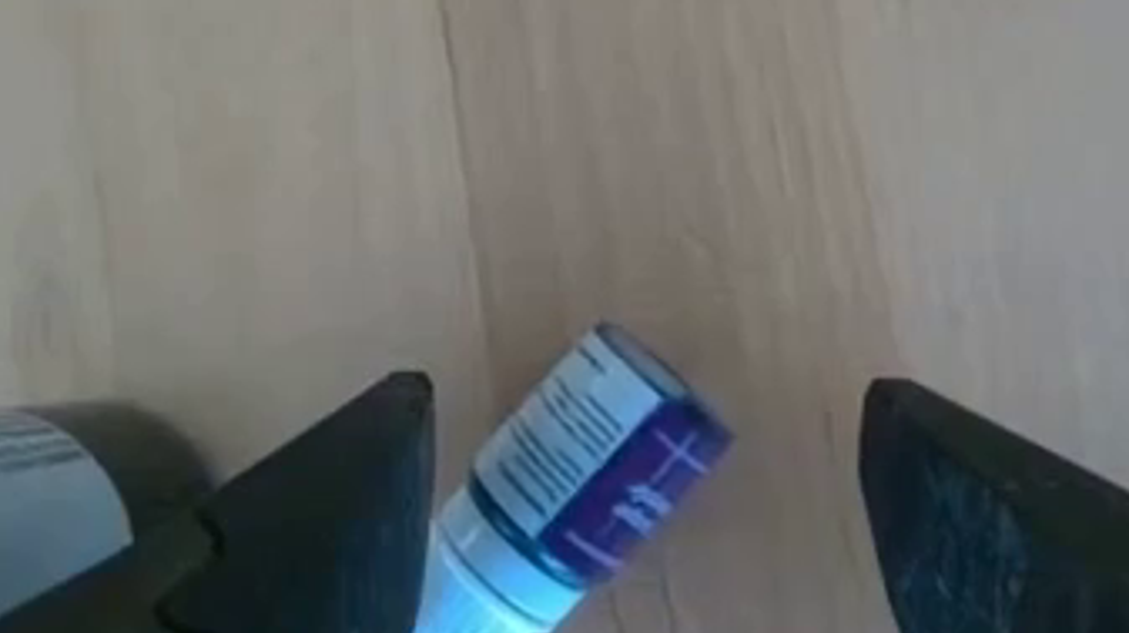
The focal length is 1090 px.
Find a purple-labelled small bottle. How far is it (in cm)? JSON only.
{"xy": [611, 437], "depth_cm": 9.2}
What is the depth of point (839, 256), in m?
0.106
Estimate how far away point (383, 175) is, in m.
0.111
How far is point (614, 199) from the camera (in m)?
0.109
